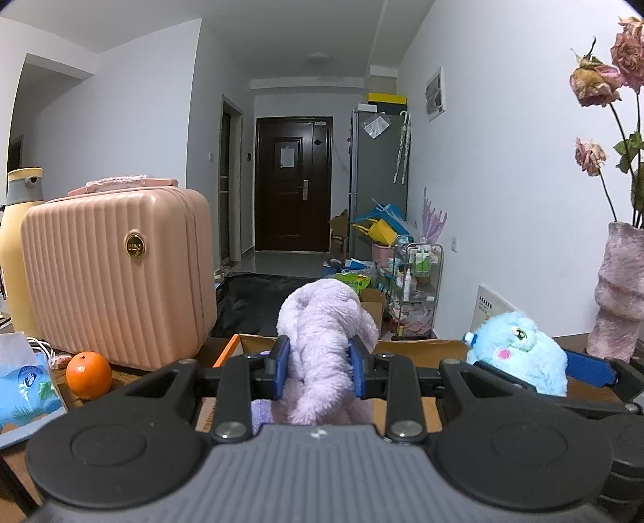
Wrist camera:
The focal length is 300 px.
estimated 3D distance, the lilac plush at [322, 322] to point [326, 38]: 3559 mm
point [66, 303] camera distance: 305 mm
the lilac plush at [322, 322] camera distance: 141 mm
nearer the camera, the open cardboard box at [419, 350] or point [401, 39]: the open cardboard box at [419, 350]
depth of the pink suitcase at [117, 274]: 294 mm
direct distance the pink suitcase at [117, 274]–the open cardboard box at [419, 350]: 367 mm
